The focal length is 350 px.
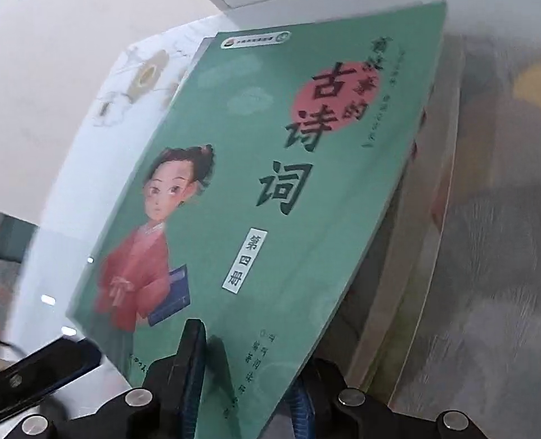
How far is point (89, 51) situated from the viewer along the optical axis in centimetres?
108.1

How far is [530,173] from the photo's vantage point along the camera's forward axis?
0.400 ft

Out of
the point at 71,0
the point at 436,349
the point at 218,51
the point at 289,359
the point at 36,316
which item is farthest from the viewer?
the point at 71,0

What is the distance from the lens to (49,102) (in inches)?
40.69

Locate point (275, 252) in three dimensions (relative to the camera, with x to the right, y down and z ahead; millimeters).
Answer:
(2, 10, 103)

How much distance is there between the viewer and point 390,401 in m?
0.121

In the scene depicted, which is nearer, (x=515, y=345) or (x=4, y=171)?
(x=515, y=345)

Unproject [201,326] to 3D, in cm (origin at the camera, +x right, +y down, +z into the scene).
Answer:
(-2.1, 3.3, 10.2)

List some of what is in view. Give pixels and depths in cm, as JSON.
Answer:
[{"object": "green book", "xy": [279, 209], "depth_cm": 10.9}]

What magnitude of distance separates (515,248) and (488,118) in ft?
0.216

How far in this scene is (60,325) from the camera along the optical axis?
30.7 centimetres

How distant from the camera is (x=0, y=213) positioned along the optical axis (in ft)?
3.449

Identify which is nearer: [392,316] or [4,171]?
[392,316]

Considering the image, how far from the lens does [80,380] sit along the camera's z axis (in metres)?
0.249

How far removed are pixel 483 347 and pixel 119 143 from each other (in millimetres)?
377

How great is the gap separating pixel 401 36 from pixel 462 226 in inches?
3.19

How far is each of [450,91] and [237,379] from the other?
0.167 m

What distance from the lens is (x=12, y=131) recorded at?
3.165 feet
